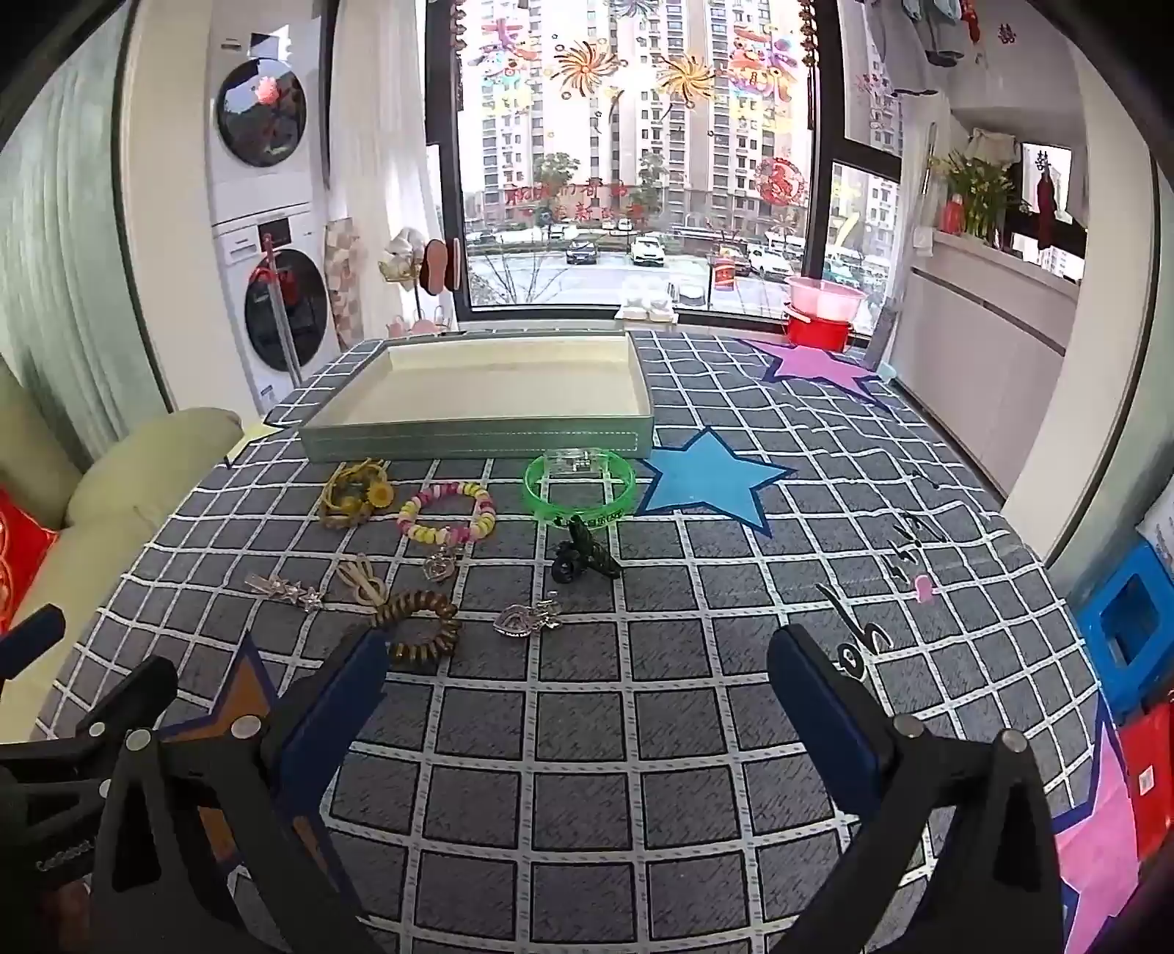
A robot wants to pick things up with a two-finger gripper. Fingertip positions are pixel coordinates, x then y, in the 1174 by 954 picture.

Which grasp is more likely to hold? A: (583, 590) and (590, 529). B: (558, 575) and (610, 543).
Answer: A

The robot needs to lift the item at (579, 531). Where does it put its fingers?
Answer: [[518, 550], [648, 561]]

